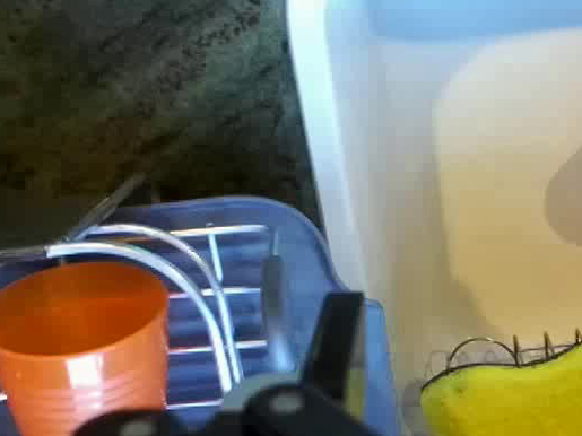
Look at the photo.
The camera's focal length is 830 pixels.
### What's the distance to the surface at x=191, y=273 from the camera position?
398 millimetres.

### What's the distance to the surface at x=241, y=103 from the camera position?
436 millimetres.

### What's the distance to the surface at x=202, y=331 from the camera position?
411 millimetres.

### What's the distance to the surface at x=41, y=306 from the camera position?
382 millimetres.

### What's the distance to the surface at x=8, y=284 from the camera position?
427 millimetres.

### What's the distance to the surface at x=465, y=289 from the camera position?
694 millimetres.

